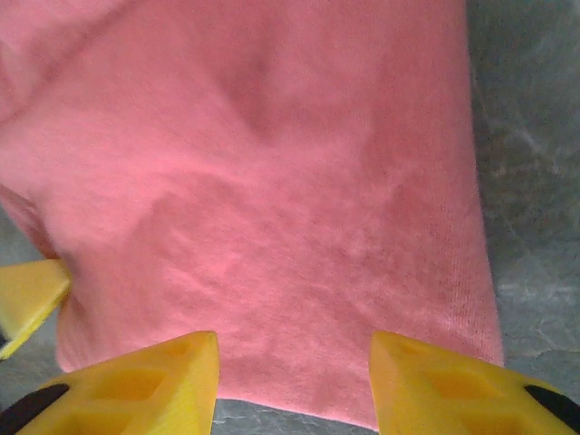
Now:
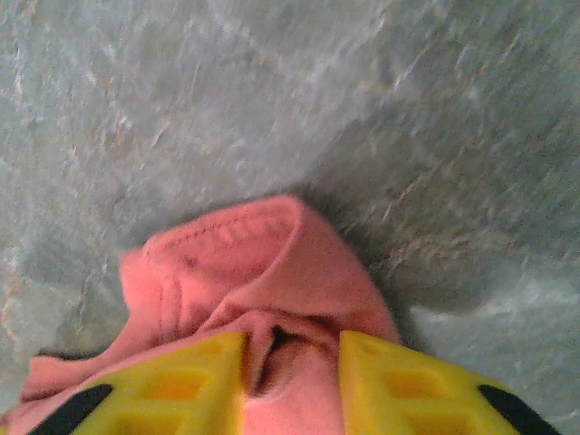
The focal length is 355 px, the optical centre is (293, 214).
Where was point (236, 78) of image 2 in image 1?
out of view
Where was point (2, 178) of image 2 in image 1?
out of view
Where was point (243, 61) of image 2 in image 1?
out of view
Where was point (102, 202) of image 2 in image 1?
out of view
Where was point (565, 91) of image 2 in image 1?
out of view
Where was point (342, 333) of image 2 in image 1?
on the gripper
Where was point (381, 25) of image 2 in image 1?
out of view
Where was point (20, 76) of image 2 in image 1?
out of view
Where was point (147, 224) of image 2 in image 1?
out of view
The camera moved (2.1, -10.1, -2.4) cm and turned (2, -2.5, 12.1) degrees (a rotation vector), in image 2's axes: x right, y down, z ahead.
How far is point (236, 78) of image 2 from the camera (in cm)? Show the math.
Match in image 1: out of view, so can't triangulate
Depth by eye ≈ 8.5 cm
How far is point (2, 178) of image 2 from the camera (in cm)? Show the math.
Match in image 1: out of view, so can't triangulate
Depth by eye ≈ 14.6 cm
